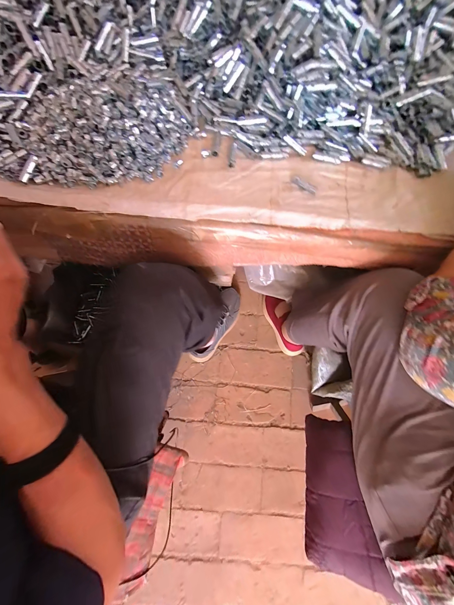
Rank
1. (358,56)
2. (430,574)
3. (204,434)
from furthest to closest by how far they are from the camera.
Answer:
(204,434) → (358,56) → (430,574)

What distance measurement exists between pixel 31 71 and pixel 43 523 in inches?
22.06

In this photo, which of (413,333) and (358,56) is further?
(358,56)

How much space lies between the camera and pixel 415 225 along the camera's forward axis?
1.146ft

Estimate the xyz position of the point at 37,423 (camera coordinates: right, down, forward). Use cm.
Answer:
(-16.1, 10.3, 19.7)

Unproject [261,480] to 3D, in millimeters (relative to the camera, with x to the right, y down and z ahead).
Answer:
(105, 537, 696)

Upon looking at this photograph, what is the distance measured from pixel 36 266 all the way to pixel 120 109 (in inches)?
27.60

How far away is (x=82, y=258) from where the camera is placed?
40.3cm

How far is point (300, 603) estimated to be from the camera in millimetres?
626

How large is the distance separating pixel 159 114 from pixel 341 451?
2.102ft

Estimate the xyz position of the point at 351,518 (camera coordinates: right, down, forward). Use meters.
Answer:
(0.215, 0.372, 0.398)

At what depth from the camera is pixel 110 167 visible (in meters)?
0.333

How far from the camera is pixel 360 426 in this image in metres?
0.361

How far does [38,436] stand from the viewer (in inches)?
7.69

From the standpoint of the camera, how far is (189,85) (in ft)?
1.236

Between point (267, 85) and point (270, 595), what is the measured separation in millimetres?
1164

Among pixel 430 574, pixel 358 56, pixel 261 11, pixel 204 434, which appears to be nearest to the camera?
pixel 430 574

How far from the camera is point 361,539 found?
388 mm

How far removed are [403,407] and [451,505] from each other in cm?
10.2

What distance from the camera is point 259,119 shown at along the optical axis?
353 mm

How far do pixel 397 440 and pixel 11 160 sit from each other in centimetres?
63.9

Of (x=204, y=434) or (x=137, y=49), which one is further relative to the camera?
(x=204, y=434)
